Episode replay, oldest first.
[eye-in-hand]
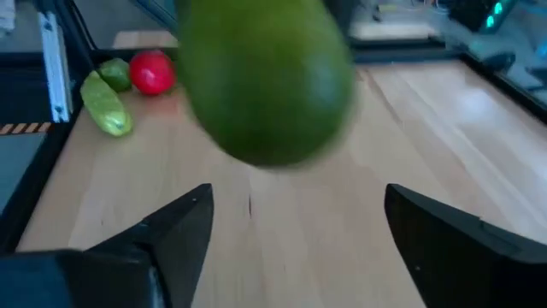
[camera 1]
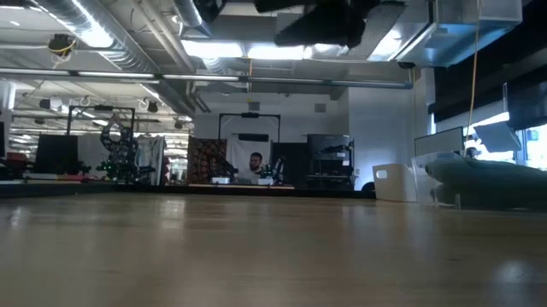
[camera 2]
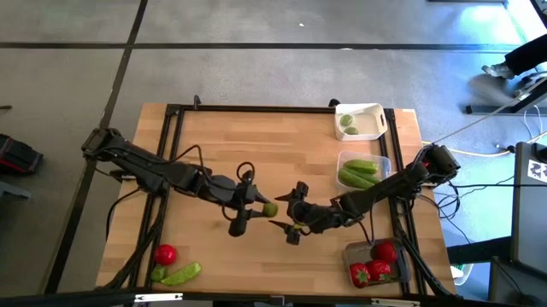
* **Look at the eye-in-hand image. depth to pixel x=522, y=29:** 3.07 m
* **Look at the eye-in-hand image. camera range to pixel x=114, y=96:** 0.38 m
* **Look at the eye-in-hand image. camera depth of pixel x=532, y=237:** 0.30 m
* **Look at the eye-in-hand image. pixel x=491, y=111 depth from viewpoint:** 0.47 m
